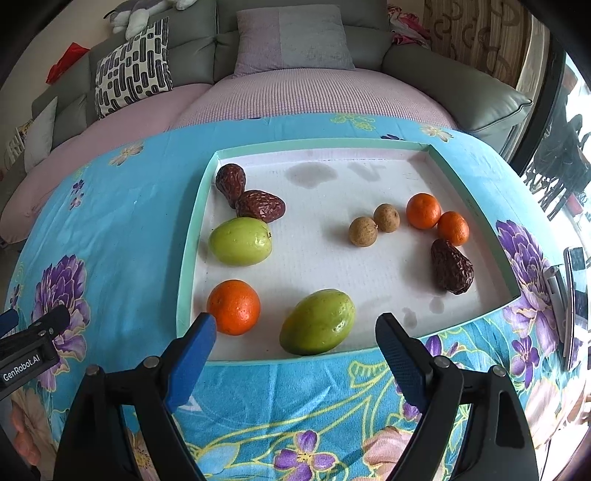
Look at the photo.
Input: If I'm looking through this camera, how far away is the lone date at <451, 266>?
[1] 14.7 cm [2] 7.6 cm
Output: 1
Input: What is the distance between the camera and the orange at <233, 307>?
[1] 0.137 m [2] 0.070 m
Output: 1
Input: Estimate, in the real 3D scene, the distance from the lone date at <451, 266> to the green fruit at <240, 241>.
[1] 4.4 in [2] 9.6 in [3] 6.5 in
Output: 3
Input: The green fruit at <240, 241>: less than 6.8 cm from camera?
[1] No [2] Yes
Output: 1
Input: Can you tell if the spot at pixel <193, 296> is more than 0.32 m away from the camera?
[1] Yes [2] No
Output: 2
